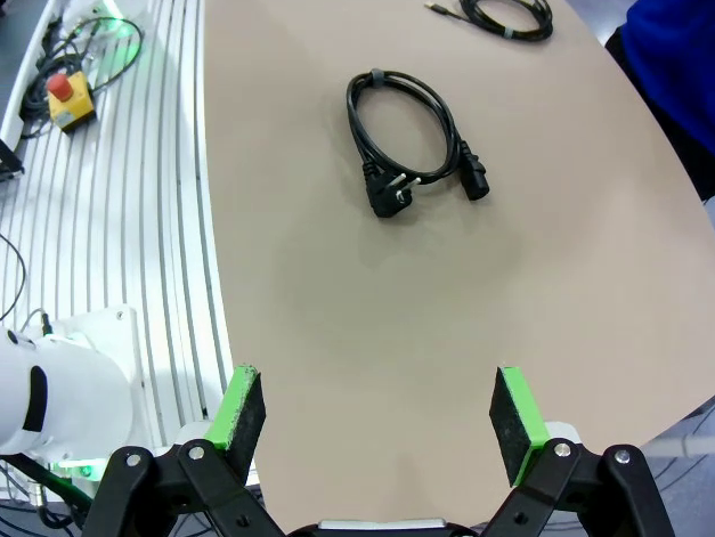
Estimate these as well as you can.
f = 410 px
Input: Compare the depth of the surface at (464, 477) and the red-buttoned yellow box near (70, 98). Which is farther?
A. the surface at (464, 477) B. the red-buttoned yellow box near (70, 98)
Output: B
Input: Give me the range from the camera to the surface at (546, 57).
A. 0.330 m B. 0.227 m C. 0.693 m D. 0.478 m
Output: D
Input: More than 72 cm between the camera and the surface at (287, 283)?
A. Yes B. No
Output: B
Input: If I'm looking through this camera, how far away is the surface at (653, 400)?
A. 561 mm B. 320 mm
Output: B
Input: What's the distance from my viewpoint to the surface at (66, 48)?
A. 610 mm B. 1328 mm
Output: A
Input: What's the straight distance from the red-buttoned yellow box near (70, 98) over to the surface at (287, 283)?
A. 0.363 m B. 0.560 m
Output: B
